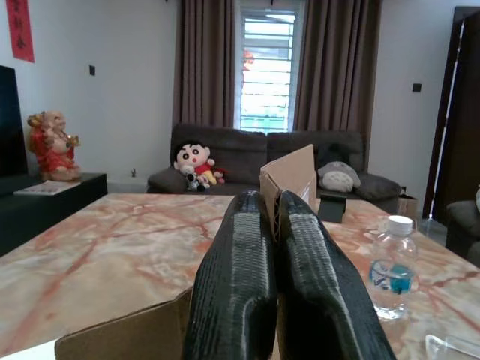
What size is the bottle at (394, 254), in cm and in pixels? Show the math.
Actual size: about 14.3 cm
Endpoints: (384, 319), (401, 216)
Apparent size = sqrt((401 - 384)^2 + (319 - 216)^2) = 104 px
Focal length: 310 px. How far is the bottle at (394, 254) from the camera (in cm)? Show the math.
Distance = focal length * actual size / apparent size = 310 * 14.3 / 104 = 42.6 cm
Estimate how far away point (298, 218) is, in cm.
7.2
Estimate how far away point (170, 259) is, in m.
0.557
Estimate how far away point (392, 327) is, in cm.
39.5
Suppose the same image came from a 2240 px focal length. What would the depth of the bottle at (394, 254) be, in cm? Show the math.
Distance = focal length * actual size / apparent size = 2240 * 14.3 / 104 = 308.0 cm
